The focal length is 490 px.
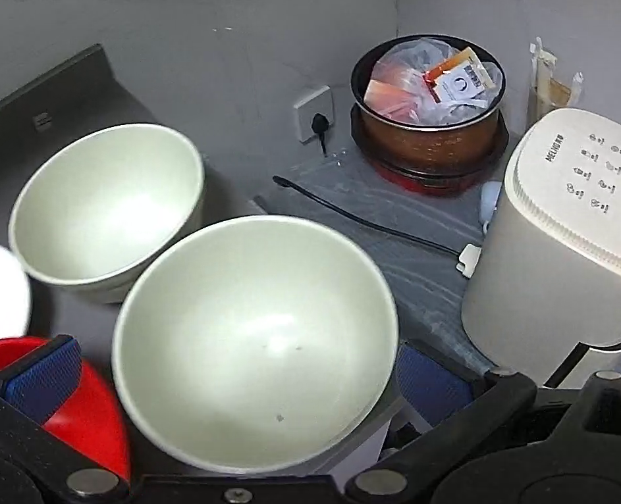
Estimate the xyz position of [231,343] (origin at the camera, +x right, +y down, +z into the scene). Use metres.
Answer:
(-0.049, 0.059, 0.303)

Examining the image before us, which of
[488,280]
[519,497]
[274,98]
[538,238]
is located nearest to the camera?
[519,497]

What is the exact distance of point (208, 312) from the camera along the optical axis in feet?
0.966

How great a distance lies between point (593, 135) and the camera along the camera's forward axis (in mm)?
412

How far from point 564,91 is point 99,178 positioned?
53.9cm

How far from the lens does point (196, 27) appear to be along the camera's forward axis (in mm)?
585

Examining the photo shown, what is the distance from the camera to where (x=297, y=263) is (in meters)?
0.289

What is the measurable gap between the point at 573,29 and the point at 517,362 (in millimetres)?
467

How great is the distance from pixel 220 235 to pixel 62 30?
1.232 ft

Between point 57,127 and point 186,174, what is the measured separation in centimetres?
25.7

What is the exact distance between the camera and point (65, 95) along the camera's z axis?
495 mm

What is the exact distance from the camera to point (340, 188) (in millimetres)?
708

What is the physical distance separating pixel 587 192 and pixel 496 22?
17.54 inches

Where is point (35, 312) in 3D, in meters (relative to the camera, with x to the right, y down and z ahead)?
(-0.216, 0.051, 0.340)

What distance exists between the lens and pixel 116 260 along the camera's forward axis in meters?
0.363

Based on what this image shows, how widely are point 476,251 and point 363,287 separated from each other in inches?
15.02

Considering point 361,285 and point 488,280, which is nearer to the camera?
point 361,285

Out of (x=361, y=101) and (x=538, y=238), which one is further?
(x=361, y=101)

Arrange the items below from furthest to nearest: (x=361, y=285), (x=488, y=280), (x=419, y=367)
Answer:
(x=488, y=280) → (x=361, y=285) → (x=419, y=367)

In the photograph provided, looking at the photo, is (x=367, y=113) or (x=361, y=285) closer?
(x=361, y=285)

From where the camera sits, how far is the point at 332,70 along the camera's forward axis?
0.817 meters

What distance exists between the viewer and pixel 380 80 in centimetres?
67.2

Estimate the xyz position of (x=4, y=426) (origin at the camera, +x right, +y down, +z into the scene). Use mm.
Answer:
(-47, 29, 62)
